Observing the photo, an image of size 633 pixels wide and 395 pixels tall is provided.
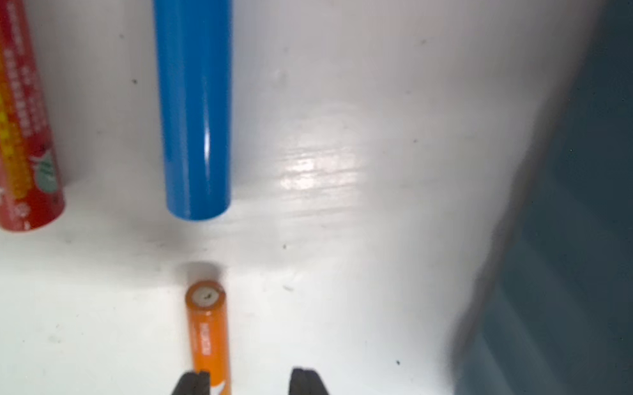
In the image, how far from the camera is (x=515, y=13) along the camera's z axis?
0.290ft

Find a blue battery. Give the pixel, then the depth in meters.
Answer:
(191, 75), 0.069 meters

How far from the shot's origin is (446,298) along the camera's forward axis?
133 mm

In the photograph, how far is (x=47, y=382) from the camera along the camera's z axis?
117 millimetres

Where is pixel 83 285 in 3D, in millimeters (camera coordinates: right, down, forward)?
(-59, 21, 103)

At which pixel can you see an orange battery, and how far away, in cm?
[209, 346], 11.3 cm

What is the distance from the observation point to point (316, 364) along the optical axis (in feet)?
0.450

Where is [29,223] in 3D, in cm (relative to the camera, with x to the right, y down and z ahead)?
(-5.6, 0.5, 7.6)

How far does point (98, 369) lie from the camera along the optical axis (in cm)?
11.9

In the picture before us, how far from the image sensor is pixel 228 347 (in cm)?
12.0

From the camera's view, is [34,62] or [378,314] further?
[378,314]

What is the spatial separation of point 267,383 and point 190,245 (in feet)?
0.184

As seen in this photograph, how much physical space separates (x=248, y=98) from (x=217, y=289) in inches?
1.96

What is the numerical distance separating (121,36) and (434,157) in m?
0.072

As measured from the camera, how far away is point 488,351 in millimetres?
125

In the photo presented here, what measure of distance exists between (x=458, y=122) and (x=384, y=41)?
2.7 cm

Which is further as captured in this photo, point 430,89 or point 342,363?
point 342,363

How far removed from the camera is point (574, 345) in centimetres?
9.5
